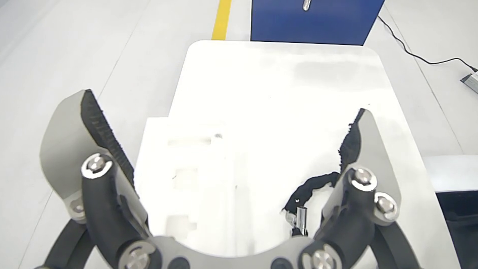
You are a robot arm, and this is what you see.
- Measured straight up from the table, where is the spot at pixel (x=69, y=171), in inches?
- 17 inches
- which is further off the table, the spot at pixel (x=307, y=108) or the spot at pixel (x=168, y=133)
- the spot at pixel (x=168, y=133)
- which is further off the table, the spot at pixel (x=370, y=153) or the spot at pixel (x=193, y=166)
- the spot at pixel (x=370, y=153)
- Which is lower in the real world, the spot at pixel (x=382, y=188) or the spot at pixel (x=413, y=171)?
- the spot at pixel (x=413, y=171)
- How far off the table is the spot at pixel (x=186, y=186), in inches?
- 1 inch
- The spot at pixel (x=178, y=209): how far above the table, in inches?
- 1 inch
